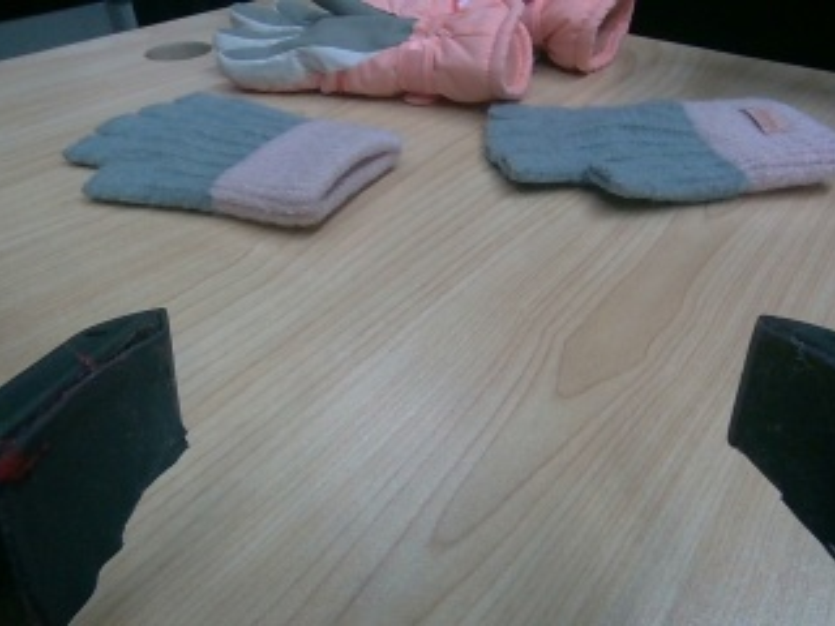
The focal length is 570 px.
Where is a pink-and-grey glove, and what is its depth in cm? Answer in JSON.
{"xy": [335, 45], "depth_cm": 33.1}
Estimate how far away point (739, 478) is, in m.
0.144
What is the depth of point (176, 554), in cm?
13.0
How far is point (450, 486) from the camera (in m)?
0.143
